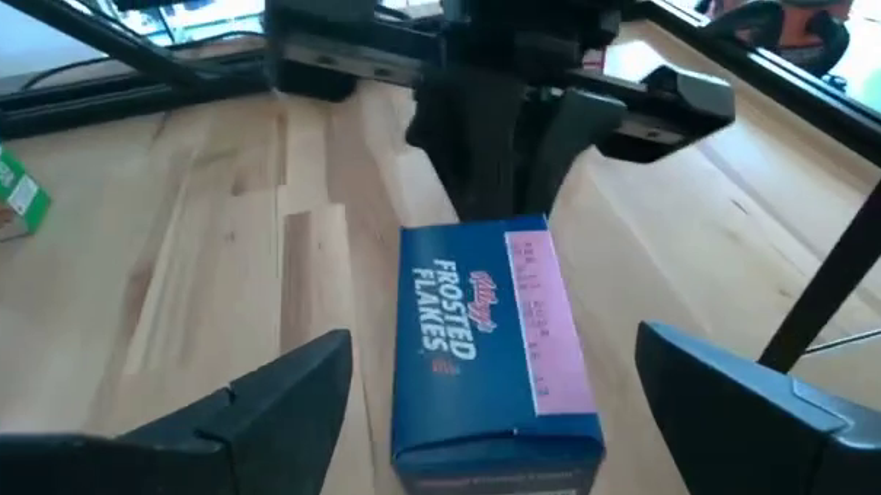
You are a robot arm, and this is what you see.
Which way should I jog the tool to line it up with the green cereal box at x=12, y=195, left or right?
Answer: Left
What's the approach distance from the fingertips to the green cereal box at x=12, y=195? In cm, please.
Answer: About 24.1cm
